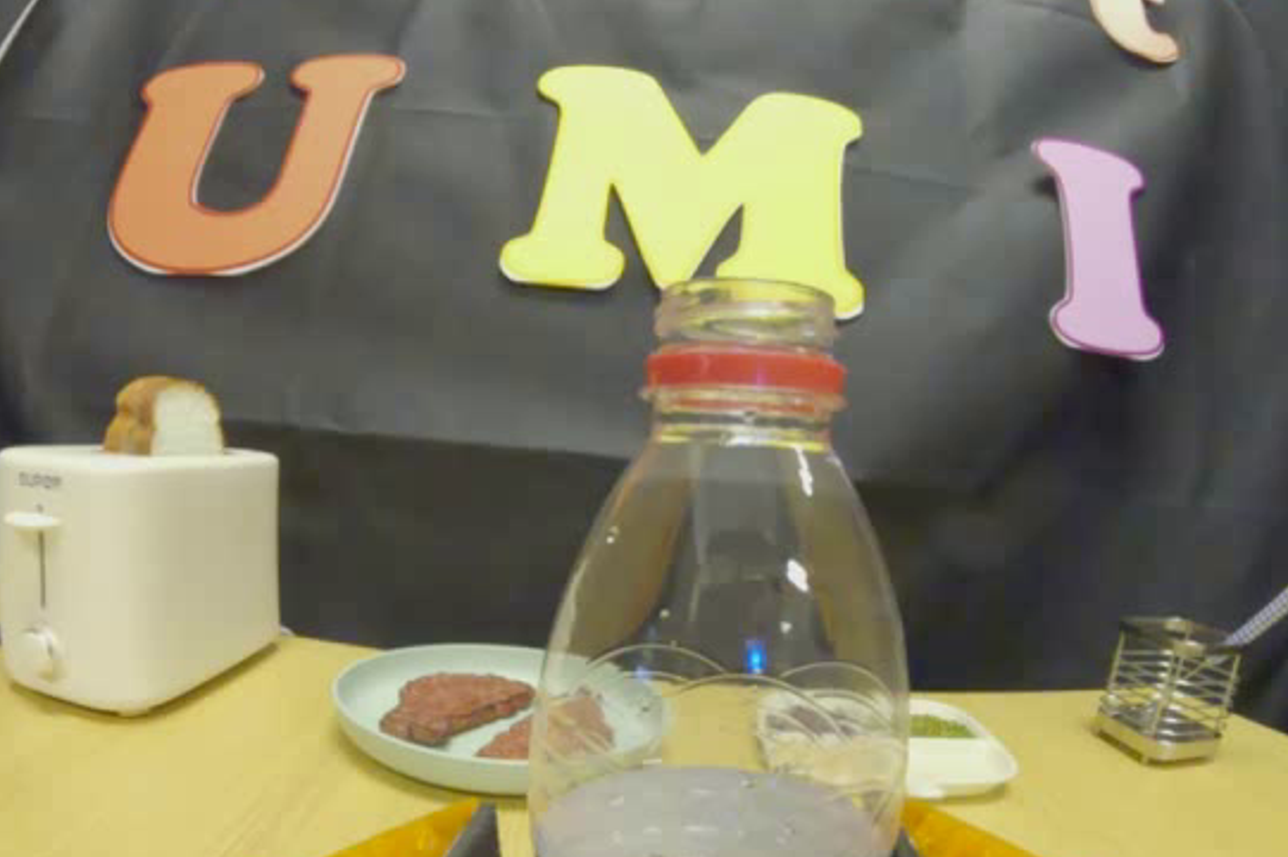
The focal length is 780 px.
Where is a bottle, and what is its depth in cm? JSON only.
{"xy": [720, 698], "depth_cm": 10.0}
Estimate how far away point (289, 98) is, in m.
0.62
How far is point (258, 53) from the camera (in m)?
0.61
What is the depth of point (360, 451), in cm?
62.6
